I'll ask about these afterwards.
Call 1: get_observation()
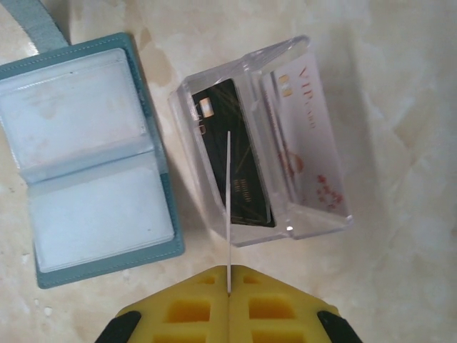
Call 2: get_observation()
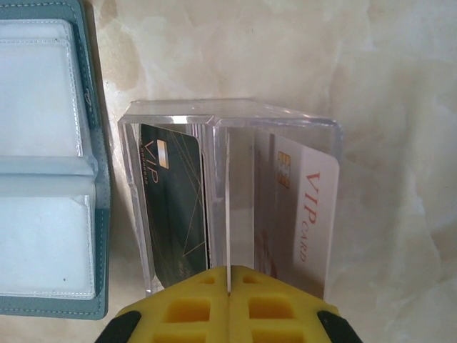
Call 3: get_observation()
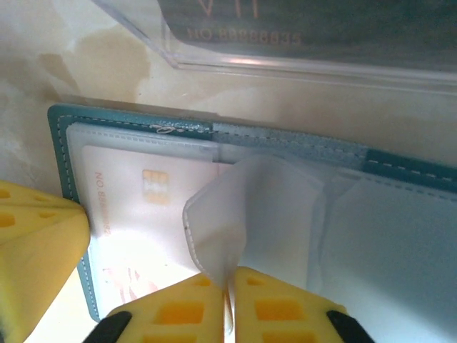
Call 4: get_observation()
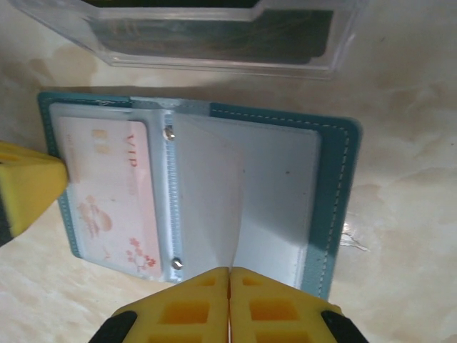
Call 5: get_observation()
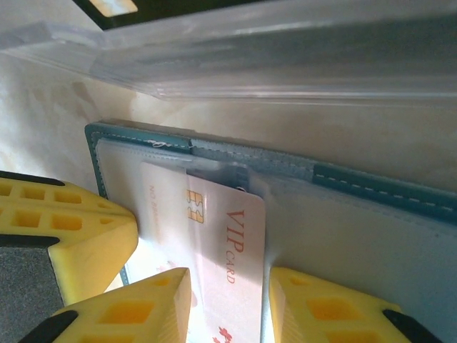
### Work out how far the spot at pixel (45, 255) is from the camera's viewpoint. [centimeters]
8.5

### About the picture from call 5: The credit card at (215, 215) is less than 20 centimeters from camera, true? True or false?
true

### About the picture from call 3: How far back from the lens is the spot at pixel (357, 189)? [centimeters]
7.8

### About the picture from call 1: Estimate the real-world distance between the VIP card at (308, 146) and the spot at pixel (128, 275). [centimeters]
16.9

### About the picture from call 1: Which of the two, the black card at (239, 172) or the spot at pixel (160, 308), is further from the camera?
black card at (239, 172)

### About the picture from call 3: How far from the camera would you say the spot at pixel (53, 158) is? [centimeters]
10.6

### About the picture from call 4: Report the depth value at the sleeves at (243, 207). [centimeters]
12.5

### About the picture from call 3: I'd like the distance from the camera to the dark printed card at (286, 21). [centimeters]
6.8

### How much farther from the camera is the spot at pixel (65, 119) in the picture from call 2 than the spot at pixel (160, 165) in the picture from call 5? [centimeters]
2.9

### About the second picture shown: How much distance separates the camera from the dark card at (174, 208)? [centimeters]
11.3

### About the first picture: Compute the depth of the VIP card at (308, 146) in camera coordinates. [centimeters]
15.4

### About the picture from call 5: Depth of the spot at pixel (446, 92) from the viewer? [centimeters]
5.7

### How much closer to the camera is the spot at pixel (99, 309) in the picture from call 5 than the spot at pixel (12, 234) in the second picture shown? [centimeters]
7.7

